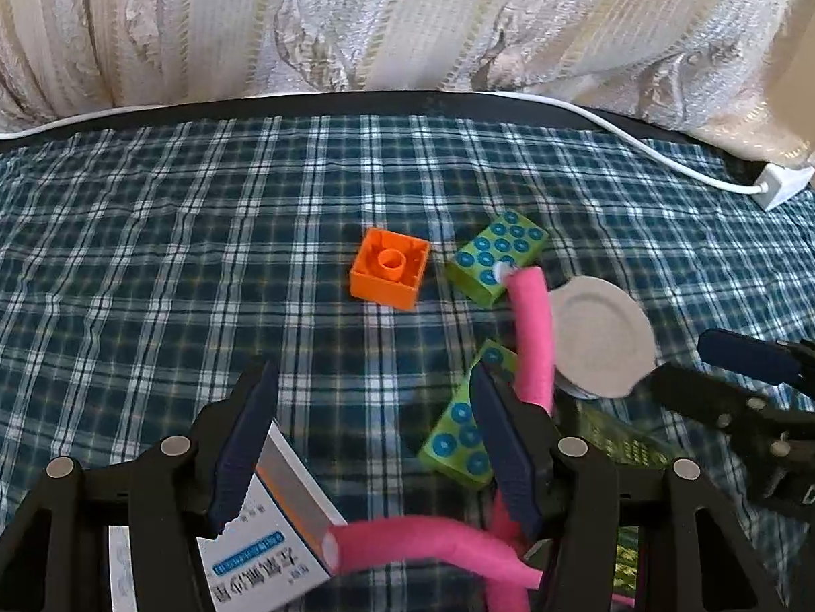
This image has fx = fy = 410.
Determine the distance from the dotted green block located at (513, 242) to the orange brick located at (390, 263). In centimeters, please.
7 centimeters.

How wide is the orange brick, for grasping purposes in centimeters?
3 centimeters.

